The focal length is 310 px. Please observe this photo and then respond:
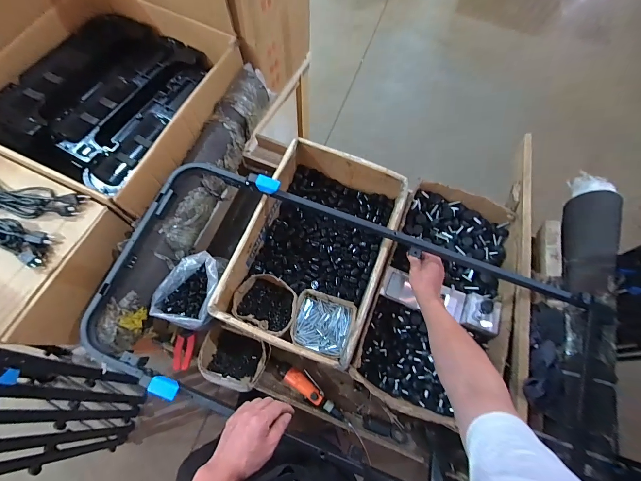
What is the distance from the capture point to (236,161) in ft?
2.832

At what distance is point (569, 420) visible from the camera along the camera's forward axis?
2.031ft

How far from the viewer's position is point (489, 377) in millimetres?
494

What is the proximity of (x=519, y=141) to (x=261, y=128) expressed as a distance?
838 mm

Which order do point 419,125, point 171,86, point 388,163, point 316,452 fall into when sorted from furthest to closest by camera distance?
1. point 388,163
2. point 419,125
3. point 171,86
4. point 316,452

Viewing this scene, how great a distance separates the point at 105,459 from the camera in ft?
4.382

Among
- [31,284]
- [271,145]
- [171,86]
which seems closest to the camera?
[31,284]

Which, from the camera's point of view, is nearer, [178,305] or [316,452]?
[316,452]

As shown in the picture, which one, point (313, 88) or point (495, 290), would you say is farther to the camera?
point (313, 88)

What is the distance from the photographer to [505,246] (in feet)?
2.823

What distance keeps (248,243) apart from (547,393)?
0.745 metres

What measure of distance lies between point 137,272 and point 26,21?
0.773 m

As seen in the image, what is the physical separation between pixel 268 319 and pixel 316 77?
5.937 feet

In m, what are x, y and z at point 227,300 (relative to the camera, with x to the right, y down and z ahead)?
(-0.234, 0.153, 0.779)

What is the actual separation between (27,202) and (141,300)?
347mm

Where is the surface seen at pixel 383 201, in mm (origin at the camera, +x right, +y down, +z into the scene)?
(190, -116, 925)

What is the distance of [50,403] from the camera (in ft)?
2.887

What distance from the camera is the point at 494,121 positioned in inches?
41.36

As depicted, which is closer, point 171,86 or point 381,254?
point 381,254

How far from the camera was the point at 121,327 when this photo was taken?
69.9cm

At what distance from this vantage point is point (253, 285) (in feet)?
2.831

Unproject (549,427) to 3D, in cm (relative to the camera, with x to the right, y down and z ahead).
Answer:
(47.3, 38.5, 63.5)

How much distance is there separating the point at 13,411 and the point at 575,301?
1369 millimetres
